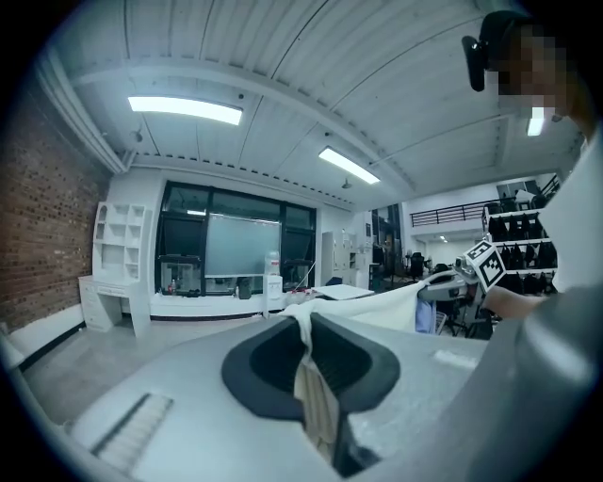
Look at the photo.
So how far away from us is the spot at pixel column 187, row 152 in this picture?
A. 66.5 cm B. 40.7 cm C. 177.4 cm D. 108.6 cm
C
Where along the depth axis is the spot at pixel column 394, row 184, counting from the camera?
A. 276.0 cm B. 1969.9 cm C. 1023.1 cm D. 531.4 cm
A
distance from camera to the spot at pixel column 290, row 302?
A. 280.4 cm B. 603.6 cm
A
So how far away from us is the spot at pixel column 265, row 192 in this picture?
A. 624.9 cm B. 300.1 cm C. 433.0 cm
B
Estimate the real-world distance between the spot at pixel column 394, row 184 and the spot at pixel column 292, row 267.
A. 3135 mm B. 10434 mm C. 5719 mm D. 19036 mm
A
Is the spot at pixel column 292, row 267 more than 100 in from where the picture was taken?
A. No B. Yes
B
